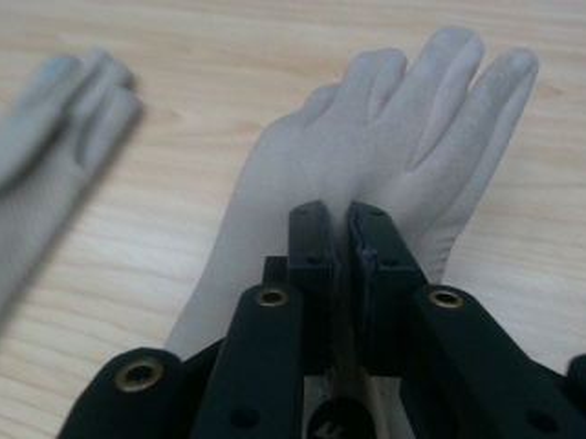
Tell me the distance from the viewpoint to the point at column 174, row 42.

27.1 cm

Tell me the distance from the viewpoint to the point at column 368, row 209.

10.0 cm

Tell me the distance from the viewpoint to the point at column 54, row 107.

20.4 cm

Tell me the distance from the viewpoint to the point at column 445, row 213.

13.4 cm

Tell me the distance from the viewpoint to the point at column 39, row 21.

29.4 cm

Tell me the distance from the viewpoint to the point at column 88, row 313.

16.5 cm

